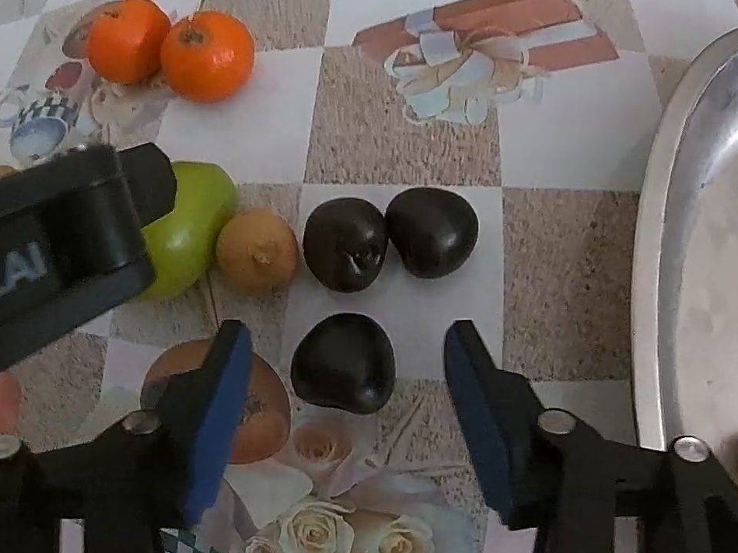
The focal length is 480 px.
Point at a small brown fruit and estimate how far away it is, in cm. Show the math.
Position in the image: (257, 249)
Opposite edges: (238, 214), (277, 291)
Size in pixels = √((277 − 238)² + (291 − 214)²) = 86 px
Real size ≈ 2.5 cm
Distance = focal length × real size / size in pixels = 480 × 2.5 / 86 = 14.0 cm
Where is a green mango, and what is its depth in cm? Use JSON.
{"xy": [179, 238], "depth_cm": 13.2}
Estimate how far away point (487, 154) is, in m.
0.154
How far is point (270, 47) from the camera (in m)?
0.191
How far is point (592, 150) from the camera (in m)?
0.147
